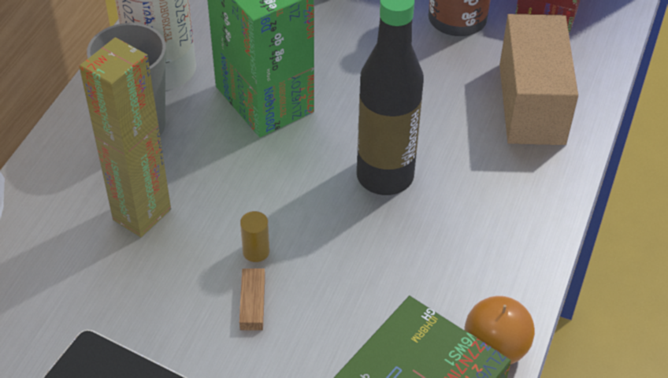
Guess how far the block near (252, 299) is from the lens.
Roughly 1053 mm from the viewpoint.
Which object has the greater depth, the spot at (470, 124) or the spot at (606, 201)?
It would be the spot at (606, 201).
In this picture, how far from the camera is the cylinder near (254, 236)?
Approximately 1066 mm.
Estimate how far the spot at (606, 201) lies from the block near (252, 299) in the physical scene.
I get 828 mm.
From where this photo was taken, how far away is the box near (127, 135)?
It's about 1009 mm away.
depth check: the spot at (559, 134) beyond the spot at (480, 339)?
yes
